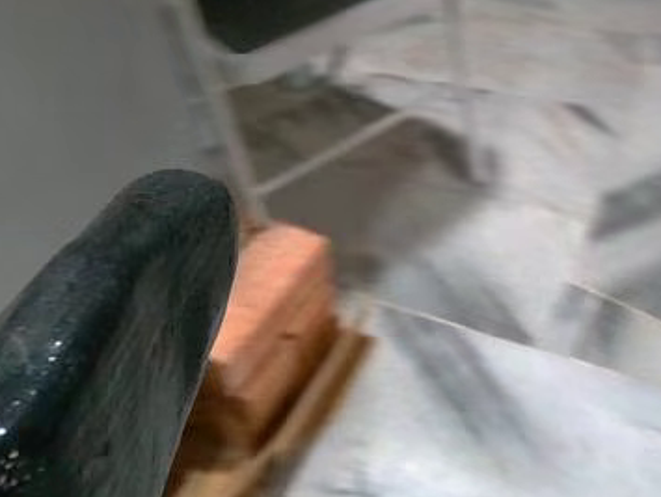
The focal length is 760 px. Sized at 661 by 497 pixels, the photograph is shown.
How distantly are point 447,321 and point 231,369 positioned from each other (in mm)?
344

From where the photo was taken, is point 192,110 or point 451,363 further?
point 451,363

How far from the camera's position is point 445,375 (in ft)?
3.202

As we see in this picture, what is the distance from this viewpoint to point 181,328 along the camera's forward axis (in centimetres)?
8.8

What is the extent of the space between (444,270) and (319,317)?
0.791 feet

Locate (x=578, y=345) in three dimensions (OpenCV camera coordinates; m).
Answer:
(0.330, 0.129, 0.986)

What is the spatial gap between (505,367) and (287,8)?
53.0 centimetres

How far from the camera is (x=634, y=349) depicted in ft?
3.191

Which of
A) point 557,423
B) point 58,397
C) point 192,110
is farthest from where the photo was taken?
point 557,423

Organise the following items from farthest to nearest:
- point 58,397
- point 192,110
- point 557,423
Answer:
point 557,423
point 192,110
point 58,397

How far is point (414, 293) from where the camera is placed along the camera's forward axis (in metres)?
1.071

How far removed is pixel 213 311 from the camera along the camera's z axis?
100 millimetres

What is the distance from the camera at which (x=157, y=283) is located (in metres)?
0.080

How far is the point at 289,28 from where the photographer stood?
0.872 m

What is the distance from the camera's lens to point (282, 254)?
88.9cm

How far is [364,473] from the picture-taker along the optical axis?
2.961 ft

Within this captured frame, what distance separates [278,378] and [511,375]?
300 millimetres

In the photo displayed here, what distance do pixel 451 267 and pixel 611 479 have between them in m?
0.364

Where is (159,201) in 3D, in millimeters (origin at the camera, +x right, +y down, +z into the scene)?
(-19, -5, 87)

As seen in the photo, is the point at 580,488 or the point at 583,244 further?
the point at 583,244

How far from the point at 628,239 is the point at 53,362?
3.742ft

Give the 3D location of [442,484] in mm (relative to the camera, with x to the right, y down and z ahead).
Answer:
(131, 271, 883)
